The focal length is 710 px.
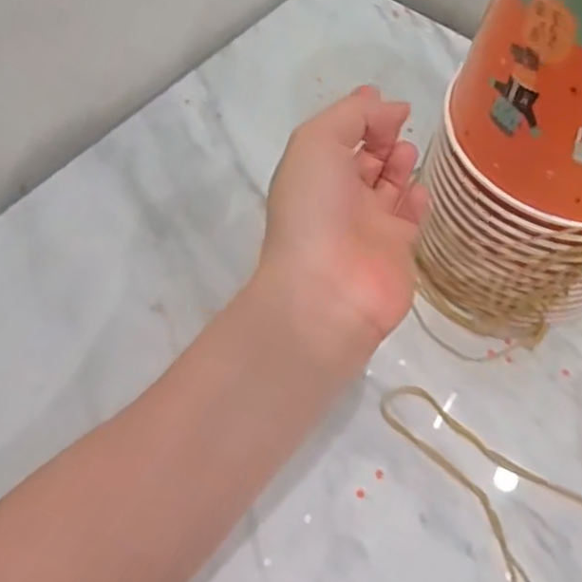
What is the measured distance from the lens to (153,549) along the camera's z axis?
306mm

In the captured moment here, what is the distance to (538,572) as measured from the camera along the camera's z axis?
41.4 centimetres

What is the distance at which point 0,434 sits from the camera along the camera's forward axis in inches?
18.59

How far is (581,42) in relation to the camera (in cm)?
31.9

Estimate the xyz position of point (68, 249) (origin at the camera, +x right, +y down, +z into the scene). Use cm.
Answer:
(-15.6, -3.1, 52.5)

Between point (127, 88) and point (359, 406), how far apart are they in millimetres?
345

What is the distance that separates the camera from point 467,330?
496 mm

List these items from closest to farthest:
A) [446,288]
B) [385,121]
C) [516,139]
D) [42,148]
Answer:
[385,121]
[516,139]
[446,288]
[42,148]

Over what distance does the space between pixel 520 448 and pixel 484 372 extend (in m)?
0.055

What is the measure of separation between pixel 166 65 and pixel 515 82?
0.373m

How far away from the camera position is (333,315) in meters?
0.269

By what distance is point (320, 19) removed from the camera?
66.0 centimetres

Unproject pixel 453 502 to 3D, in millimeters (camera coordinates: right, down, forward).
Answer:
(99, 128, 436)

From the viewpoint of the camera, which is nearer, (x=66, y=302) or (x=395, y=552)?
(x=395, y=552)

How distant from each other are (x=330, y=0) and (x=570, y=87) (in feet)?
1.303

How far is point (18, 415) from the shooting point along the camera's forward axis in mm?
478

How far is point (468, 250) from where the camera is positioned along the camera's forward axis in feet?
1.498

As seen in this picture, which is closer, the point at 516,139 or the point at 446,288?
the point at 516,139

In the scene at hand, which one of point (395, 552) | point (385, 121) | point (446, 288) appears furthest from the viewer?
point (446, 288)

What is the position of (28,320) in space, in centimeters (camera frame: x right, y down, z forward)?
(-17.4, 1.9, 50.1)

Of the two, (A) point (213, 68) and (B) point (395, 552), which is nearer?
(B) point (395, 552)

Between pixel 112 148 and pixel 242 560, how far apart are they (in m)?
0.327

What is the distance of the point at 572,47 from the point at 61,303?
0.365 metres
